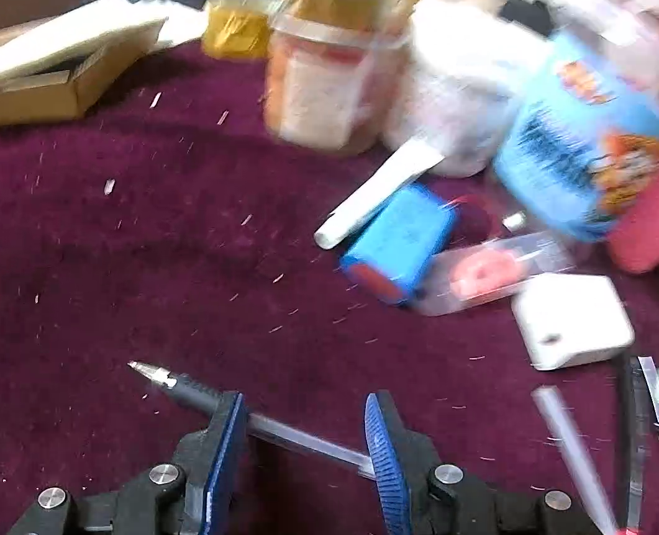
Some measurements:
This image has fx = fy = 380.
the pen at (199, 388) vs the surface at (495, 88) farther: the surface at (495, 88)
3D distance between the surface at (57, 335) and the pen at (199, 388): 7.4 cm
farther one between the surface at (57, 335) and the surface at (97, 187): the surface at (97, 187)
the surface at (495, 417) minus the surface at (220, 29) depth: -15.9 cm
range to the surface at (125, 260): 16.9 cm
